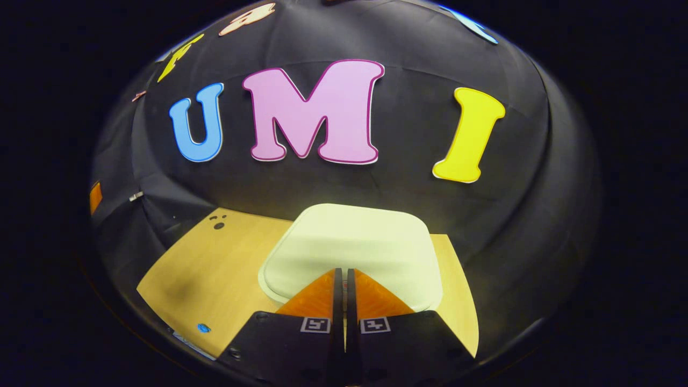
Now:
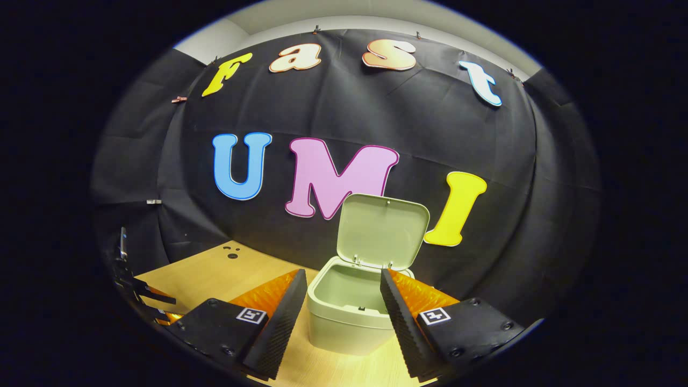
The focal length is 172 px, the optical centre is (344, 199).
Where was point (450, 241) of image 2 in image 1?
[466, 175]
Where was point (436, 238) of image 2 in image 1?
[448, 171]
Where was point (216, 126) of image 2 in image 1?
[172, 99]
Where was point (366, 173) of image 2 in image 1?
[342, 92]
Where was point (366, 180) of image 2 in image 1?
[344, 100]
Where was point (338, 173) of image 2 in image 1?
[305, 97]
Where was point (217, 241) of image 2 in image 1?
[203, 212]
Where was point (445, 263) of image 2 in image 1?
[460, 206]
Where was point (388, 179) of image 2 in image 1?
[374, 96]
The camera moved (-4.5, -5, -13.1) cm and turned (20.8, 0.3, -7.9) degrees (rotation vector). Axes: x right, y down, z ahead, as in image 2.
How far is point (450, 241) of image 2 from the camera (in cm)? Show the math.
Match in image 1: (466, 175)
Lens distortion: too large to triangulate
Depth ≈ 51.4 cm
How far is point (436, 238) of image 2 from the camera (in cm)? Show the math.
Match in image 1: (448, 171)
Lens distortion: too large to triangulate
Depth ≈ 52.4 cm
